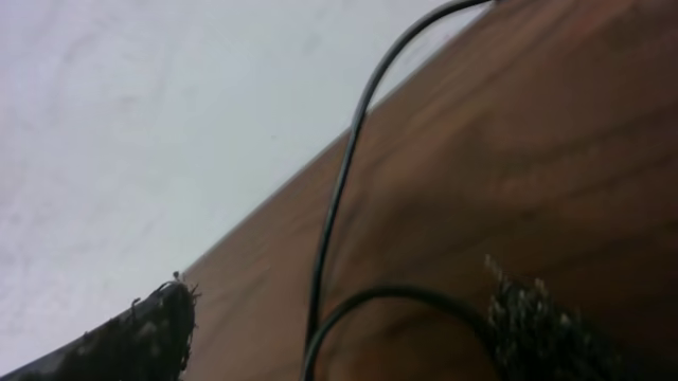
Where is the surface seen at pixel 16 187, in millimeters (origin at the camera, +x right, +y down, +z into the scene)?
(-216, -1, 230)

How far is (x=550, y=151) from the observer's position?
0.403 feet

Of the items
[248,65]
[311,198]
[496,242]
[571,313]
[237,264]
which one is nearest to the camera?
[571,313]

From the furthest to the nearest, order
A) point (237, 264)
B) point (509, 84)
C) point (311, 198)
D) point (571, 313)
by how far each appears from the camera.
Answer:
1. point (237, 264)
2. point (311, 198)
3. point (509, 84)
4. point (571, 313)

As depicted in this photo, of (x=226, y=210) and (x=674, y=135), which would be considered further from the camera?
(x=226, y=210)

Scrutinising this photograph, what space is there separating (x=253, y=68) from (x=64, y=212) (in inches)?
7.21

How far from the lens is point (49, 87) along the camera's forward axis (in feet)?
0.614

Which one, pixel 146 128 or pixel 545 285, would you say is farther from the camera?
pixel 146 128

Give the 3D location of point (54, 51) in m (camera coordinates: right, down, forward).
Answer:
(-0.145, -0.071, 0.176)

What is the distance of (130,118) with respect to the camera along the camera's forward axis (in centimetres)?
20.4

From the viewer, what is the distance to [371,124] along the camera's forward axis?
218mm

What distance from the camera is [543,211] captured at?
0.114m

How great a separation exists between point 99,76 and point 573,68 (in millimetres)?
228

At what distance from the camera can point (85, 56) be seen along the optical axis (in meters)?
0.178

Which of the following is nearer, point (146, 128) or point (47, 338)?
point (146, 128)

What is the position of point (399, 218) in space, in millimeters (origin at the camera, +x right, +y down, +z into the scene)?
(30, 14, 161)

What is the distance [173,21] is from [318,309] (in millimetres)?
162

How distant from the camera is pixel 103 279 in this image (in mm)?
306

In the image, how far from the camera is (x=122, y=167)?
22.7 centimetres

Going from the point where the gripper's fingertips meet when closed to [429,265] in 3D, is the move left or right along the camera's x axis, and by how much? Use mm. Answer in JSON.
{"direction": "right", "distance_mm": 38}

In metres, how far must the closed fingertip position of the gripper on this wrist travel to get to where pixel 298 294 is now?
0.098

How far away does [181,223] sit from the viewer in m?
0.267

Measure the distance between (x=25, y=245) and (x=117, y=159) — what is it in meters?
0.127

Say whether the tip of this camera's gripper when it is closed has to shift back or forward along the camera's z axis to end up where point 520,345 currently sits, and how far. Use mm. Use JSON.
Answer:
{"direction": "back", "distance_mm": 22}

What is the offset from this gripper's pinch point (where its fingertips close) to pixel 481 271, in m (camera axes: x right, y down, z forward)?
(0.051, -0.006, 0.025)

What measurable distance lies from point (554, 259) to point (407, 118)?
0.112 metres

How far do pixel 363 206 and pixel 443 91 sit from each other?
7.5cm
